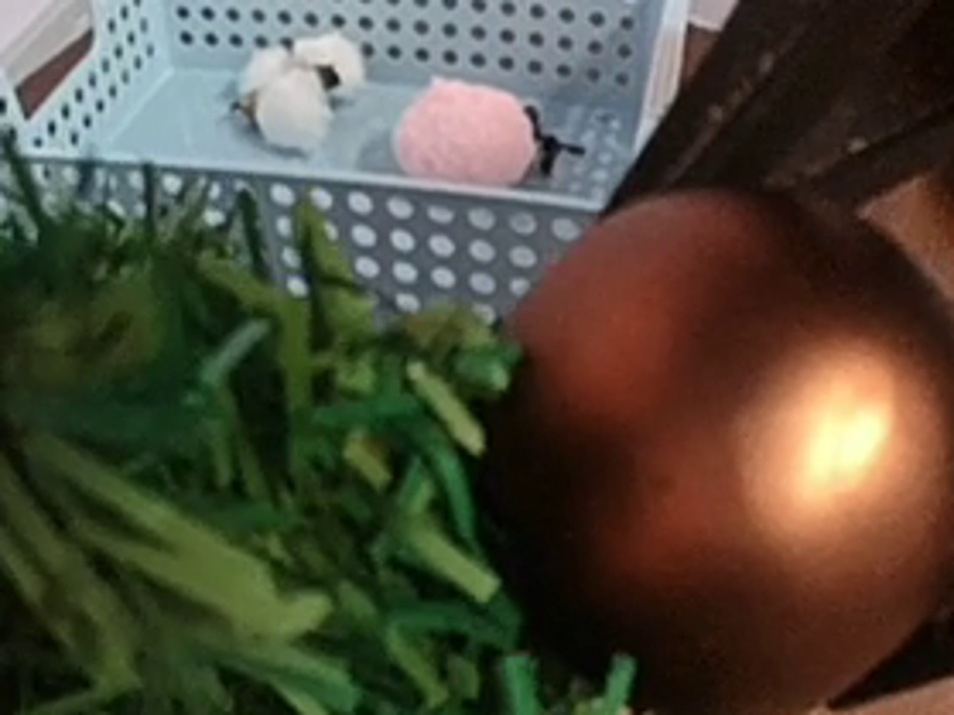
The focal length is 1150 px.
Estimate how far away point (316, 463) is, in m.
0.08
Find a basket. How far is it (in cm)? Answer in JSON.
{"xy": [572, 35], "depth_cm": 53.9}
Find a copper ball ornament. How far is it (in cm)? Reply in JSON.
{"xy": [747, 456], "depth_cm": 8.0}
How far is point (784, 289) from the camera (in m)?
0.08
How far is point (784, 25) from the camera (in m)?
0.09
